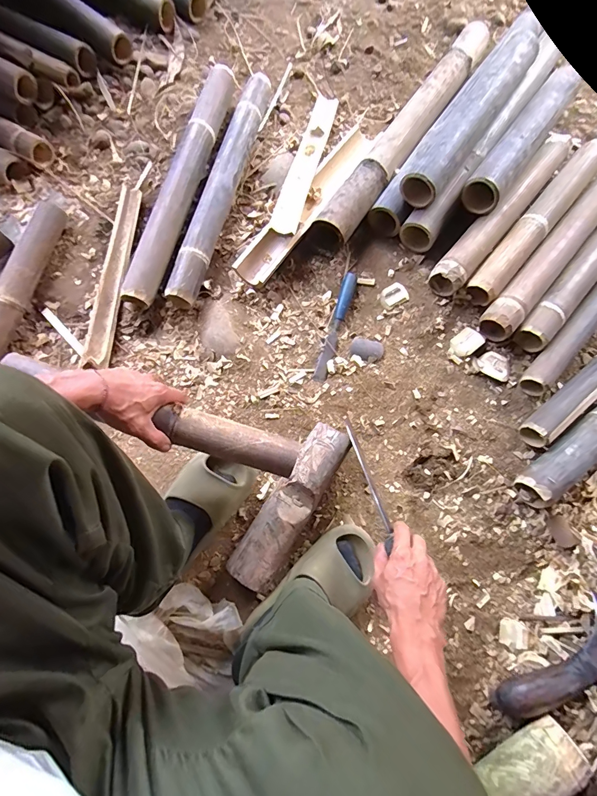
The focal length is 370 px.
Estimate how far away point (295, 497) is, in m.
0.578
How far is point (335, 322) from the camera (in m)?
0.716
